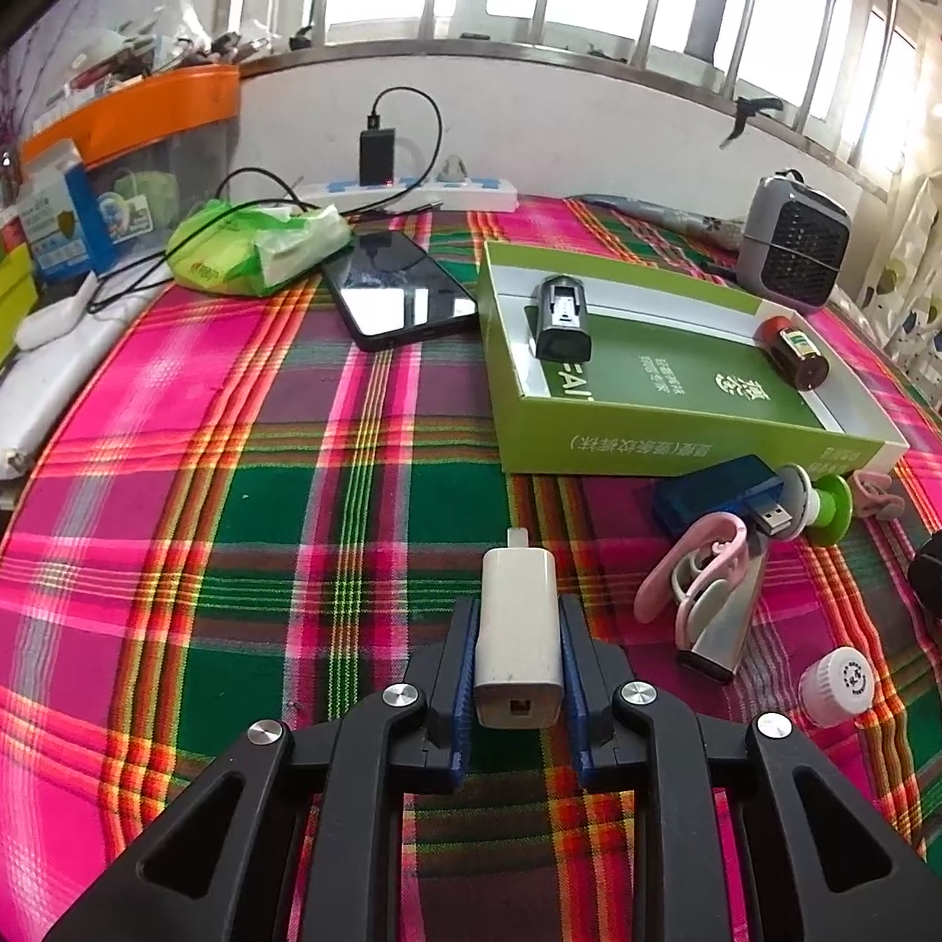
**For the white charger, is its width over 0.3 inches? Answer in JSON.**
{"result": true}

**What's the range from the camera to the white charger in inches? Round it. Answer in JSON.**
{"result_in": 4}

